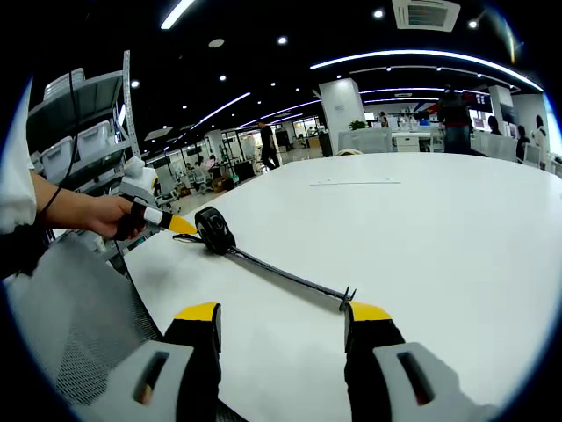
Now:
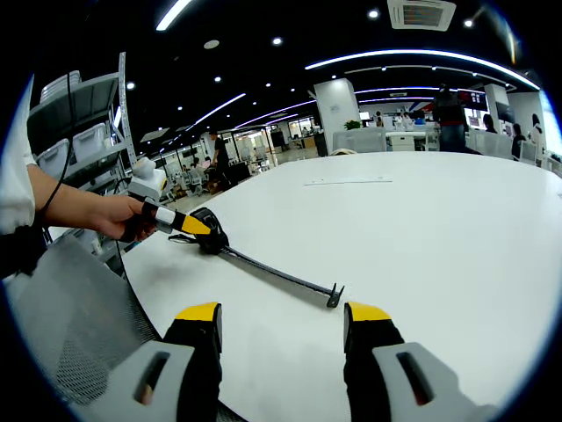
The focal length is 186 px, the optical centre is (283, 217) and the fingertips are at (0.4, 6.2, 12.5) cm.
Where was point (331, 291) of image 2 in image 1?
[343, 294]
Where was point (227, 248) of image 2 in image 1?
[234, 248]
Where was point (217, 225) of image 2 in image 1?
[224, 225]
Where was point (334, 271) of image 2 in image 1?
[338, 272]
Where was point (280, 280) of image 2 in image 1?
[288, 282]
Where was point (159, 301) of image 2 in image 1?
[162, 301]
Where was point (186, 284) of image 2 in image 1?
[190, 284]
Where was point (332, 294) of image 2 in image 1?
[344, 298]
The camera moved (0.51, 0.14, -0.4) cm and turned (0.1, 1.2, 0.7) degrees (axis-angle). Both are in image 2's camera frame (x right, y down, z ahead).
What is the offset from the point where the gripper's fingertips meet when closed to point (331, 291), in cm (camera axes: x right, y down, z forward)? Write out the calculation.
Match in image 1: (343, 294)
Lens distortion: small
Corrected for the turn = (343, 294) rotated by (-0.1, -1.2, -0.7) degrees = (340, 293)
Shift in x = 340 − 331 = 9 px, too small to triangulate
Depth by eye ≈ 17.5 cm
Right of the camera ≈ 4.9 cm
Down from the camera ≈ 7.5 cm
From the fingertips = (right, down, depth) − fingertips = (4.9, 7.5, 17.5) − (0.4, 6.2, 12.5) = (4.5, 1.3, 5.0) cm
Between the fingers? no
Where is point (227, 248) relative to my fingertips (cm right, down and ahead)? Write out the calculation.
Match in image 1: (234, 248)
Lens distortion: small
Corrected for the turn = (234, 248) rotated by (-0.1, -1.2, -0.7) degrees = (230, 249)
Shift in x = 230 − 227 = 3 px, too small to triangulate
Depth by eye ≈ 33.1 cm
Right of the camera ≈ -10.4 cm
Down from the camera ≈ 5.7 cm
From the fingertips = (right, down, depth) − fingertips = (-10.4, 5.7, 33.1) − (0.4, 6.2, 12.5) = (-10.8, -0.5, 20.6) cm
Between the fingers? no
